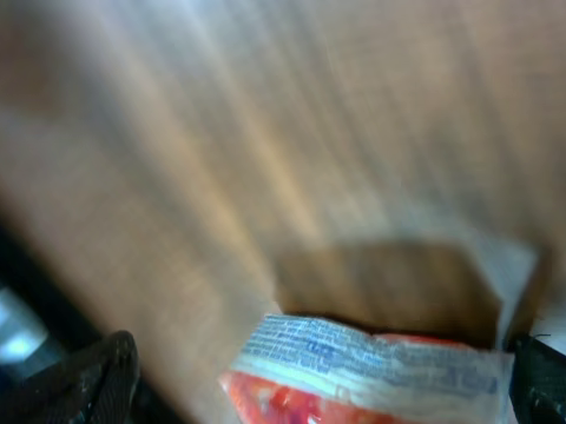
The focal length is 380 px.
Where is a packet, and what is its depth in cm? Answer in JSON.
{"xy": [318, 372], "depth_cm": 9.9}
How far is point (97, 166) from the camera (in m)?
0.12
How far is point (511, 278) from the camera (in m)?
0.09
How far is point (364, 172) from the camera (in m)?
0.09
